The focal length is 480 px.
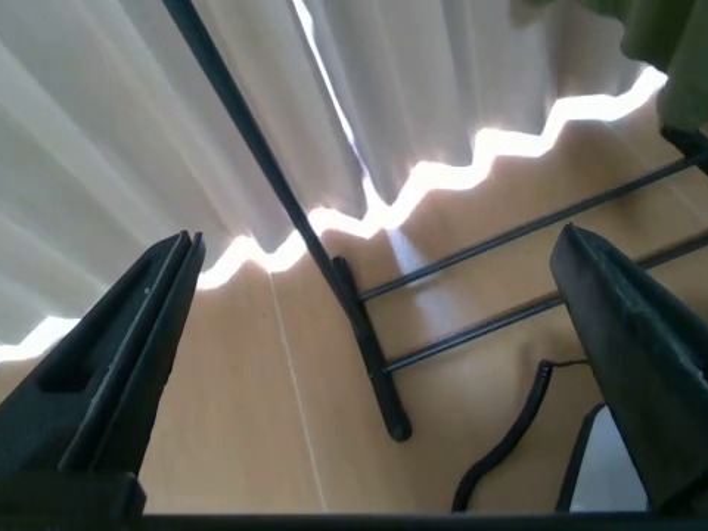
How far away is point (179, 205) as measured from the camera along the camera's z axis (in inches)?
34.71

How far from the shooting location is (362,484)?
791 mm

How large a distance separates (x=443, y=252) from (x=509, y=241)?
129 mm

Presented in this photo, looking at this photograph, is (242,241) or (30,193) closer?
(30,193)

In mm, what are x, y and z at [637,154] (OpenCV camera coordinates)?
(556, -219, 947)

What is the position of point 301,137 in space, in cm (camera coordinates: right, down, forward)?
(-9.3, -22.6, 84.6)

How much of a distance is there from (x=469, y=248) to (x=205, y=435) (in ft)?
2.059

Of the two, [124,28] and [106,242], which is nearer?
[124,28]

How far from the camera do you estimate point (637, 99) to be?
0.995m

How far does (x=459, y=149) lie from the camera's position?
0.931 meters

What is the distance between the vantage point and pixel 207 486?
0.851 metres

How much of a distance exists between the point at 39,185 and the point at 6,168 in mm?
50

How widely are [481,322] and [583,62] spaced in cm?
49.9

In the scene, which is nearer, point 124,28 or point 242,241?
point 124,28

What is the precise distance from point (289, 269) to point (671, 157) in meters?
0.788

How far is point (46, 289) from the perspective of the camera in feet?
3.073

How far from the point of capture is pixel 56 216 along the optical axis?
81.5 centimetres

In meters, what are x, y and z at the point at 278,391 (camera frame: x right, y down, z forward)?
(-0.145, 0.241, 0.912)

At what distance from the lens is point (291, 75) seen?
749 mm

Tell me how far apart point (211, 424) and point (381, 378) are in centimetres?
34.2

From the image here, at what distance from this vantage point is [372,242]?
1.029m
